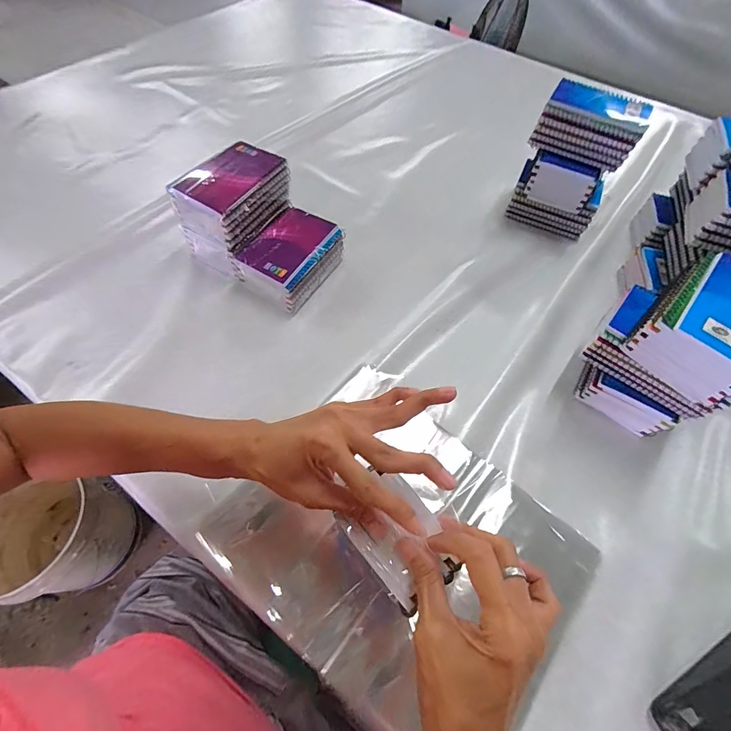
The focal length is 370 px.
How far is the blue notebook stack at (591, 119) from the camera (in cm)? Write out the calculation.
Endpoints: (543, 108), (638, 142)
True size ≈ 14.2 cm
Size in the image = √((638 - 543)² + (142 - 108)²) = 101 px
Distance = focal length · true size / size in the image = 370 · 14.2 / 101 = 52.0 cm
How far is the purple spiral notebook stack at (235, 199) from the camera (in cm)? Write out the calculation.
Endpoints: (282, 157), (201, 259)
True size ≈ 18.3 cm
Size in the image = √((282 - 201)² + (259 - 157)²) = 130 px
Distance = focal length · true size / size in the image = 370 · 18.3 / 130 = 52.1 cm
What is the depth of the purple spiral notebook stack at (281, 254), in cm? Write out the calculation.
Endpoints: (322, 218), (254, 293)
True size ≈ 14.3 cm
Size in the image = √((322 - 254)² + (293 - 218)²) = 101 px
Distance = focal length · true size / size in the image = 370 · 14.3 / 101 = 52.4 cm
